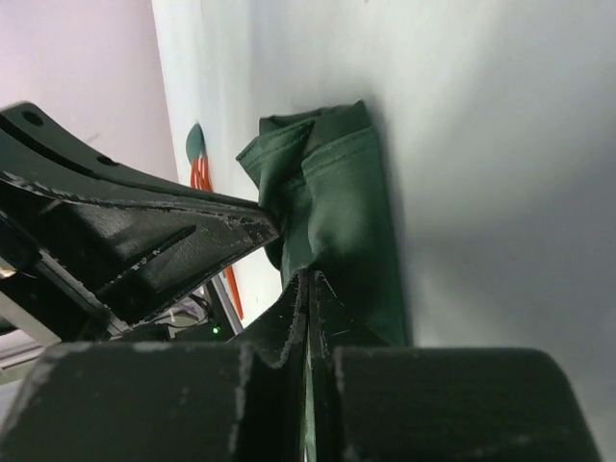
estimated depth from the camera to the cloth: 0.142 meters
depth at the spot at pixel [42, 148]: 0.155 meters
